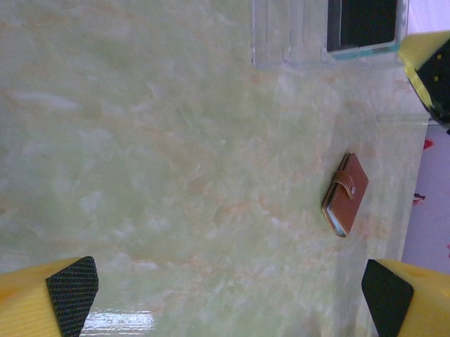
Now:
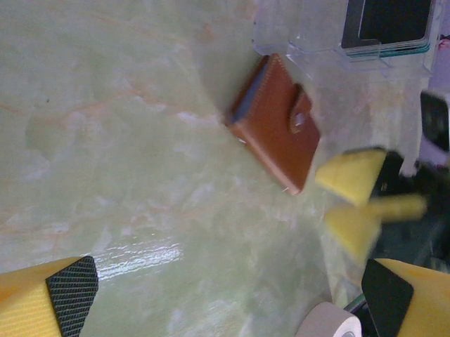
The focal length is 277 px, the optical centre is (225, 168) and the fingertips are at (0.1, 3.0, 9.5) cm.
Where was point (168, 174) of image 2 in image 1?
[258, 253]
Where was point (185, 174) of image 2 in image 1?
[264, 255]
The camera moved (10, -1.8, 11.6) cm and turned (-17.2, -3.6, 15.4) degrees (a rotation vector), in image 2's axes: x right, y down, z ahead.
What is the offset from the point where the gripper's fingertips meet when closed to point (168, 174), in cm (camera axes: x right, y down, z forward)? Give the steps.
Same point in image 1: (258, 253)
Lens distortion: small
With the camera's turn undone = (258, 253) rotated by (17.2, 3.6, -15.4) degrees = (284, 155)
Parallax in x = 284 - 168 = 116 px
Pixels from centre = 284 - 225 = 59 px
Depth = (focal length * move right - pixels from centre * move ahead) / parallax = (277 * 10 - 59 * 11.6) / 116 = (2770 - 684.4) / 116 = 2085.6 / 116 = 18.0 cm
Right of the camera = (x - centre x) * depth / focal length = (168 - 225) * 18.0 / 277 = -3.7 cm
Down from the camera = (y - centre y) * depth / focal length = (174 - 168) * 18.0 / 277 = 0.4 cm
From the fingertips = (right, down, depth) - fingertips = (-3.7, 0.4, 18.0) - (0.1, 3.0, 9.5) = (-3.8, -2.6, 8.5) cm
If I closed now, would that point be between the fingertips? no
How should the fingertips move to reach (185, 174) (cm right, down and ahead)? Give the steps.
Same point in image 1: (264, 255)
Lens distortion: small
With the camera's turn undone = (264, 255) rotated by (17.2, 3.6, -15.4) degrees = (290, 155)
Parallax in x = 290 - 185 = 105 px
Pixels from centre = 290 - 225 = 65 px
Depth = (focal length * move right - pixels from centre * move ahead) / parallax = (277 * 10 - 65 * 11.6) / 105 = (2770 - 754) / 105 = 2016 / 105 = 19.2 cm
Right of the camera = (x - centre x) * depth / focal length = (185 - 225) * 19.2 / 277 = -2.8 cm
Down from the camera = (y - centre y) * depth / focal length = (174 - 168) * 19.2 / 277 = 0.4 cm
From the fingertips = (right, down, depth) - fingertips = (-2.8, 0.4, 19.2) - (0.1, 3.0, 9.5) = (-2.9, -2.6, 9.7) cm
If I closed now, would that point be between the fingertips? no
